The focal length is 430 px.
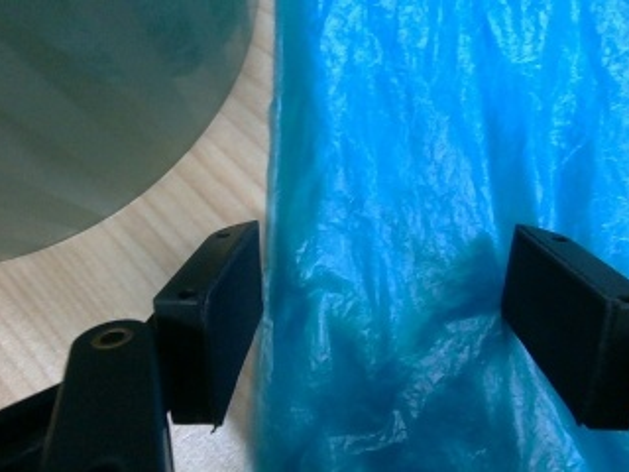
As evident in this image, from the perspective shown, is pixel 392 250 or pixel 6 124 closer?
pixel 6 124

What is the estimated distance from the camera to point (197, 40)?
98mm

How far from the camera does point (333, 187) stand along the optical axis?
4.36 inches

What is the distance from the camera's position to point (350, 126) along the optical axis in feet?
0.376

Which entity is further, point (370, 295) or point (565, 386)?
point (370, 295)

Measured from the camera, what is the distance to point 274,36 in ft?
0.415

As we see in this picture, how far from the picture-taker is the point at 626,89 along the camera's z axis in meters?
0.113

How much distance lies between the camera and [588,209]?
10.6 cm

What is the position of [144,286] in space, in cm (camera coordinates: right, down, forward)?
(-4.3, 1.3, 11.1)

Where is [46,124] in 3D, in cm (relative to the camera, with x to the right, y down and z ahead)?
(-4.9, -2.0, 8.0)

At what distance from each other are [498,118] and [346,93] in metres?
0.042

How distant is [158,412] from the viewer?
0.162 ft

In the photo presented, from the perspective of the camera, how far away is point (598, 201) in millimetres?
106

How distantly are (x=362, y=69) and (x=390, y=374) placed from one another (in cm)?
8.2

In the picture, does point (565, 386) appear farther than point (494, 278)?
No

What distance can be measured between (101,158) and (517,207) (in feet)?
0.331

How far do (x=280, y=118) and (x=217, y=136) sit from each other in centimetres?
1.8

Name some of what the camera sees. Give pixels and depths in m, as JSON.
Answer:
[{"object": "bin", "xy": [69, 117], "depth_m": 0.082}]
